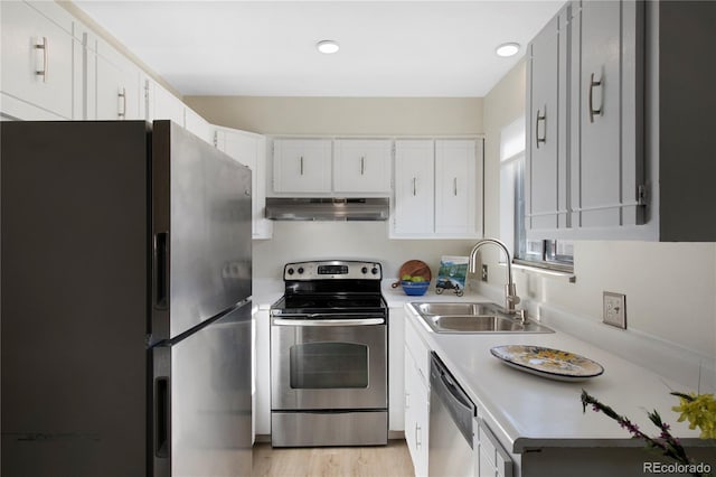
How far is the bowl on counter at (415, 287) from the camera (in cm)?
276.4
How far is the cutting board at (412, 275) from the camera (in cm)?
306.4
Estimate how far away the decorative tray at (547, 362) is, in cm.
122.2
